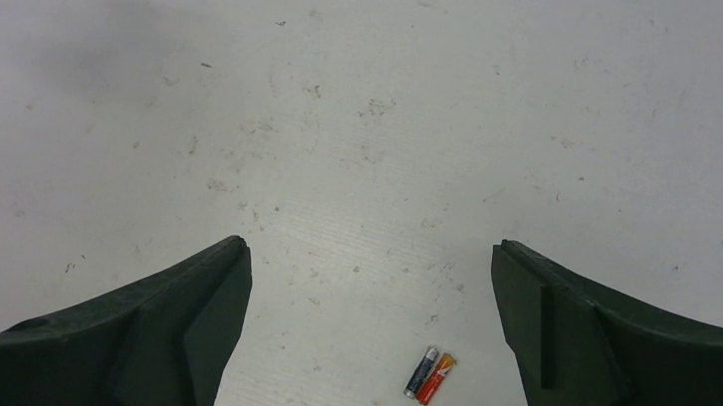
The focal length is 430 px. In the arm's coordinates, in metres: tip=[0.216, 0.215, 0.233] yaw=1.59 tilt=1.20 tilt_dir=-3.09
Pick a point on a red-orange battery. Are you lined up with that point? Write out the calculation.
Red-orange battery: at (448, 361)
Spot straight below the gripper: (395, 299)
Error right in the image ≈ 0.042 m
Error up in the image ≈ -0.050 m
Image right, in the arm's axes = (cos(yaw), sin(yaw)) = (cos(1.59), sin(1.59)) = (-0.019, 1.000)
Image up, in the arm's axes = (-sin(yaw), cos(yaw)) = (-1.000, -0.019)
Move = error right × image right + error up × image up = 0.042 × (-0.019, 1.000) + (-0.050) × (-1.000, -0.019) = (0.049, 0.043) m
New position = tip + move = (0.216, 0.215) + (0.049, 0.043) = (0.265, 0.258) m
Length of the move = √(0.049² + 0.043²) = 0.065 m
Lined up (within 0.02 m)? 0.065 ≥ 0.02, so no
